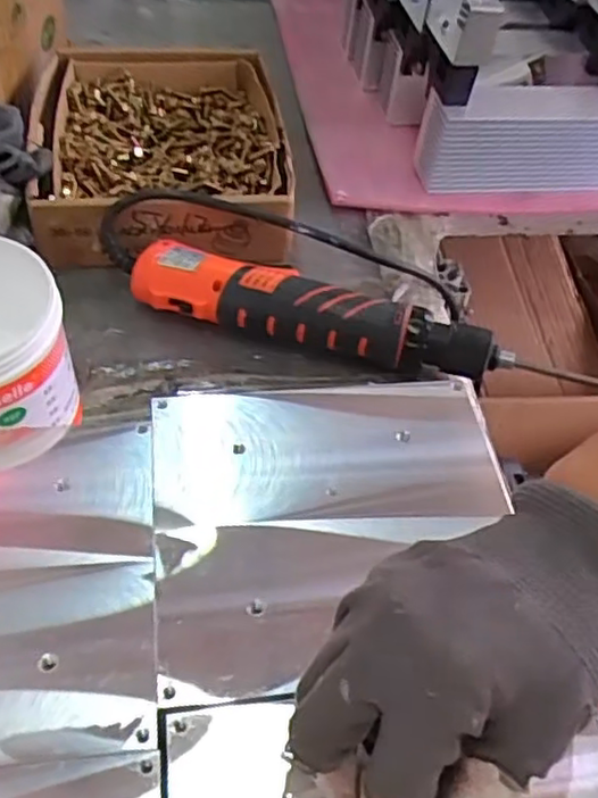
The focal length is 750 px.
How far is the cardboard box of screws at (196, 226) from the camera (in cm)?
57.7
